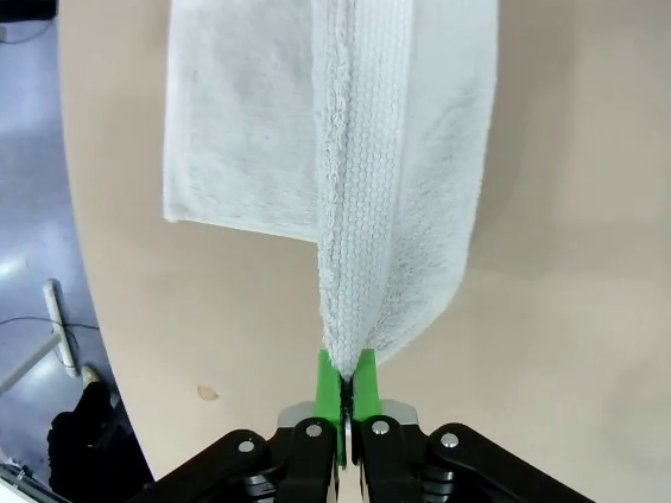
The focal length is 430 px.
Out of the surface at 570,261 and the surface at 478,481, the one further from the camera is the surface at 570,261.
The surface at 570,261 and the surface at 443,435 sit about 183 millimetres from each other.
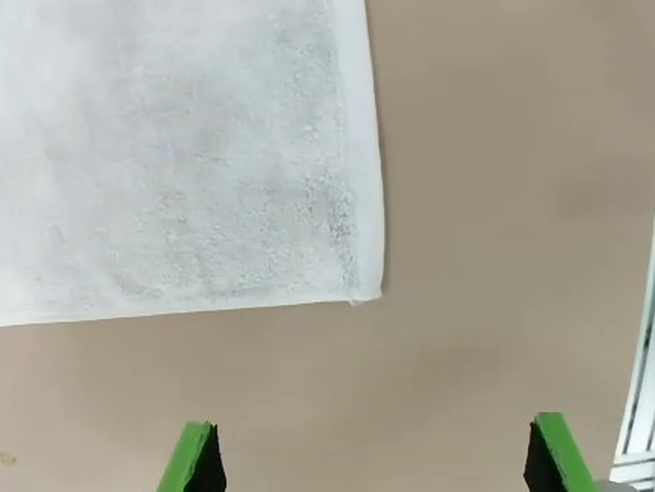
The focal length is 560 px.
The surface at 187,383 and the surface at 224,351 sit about 39 millimetres from each other.
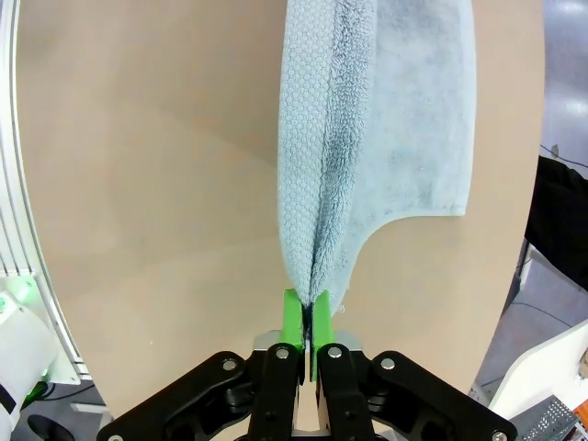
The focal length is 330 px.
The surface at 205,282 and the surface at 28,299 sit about 363 millimetres from each other.
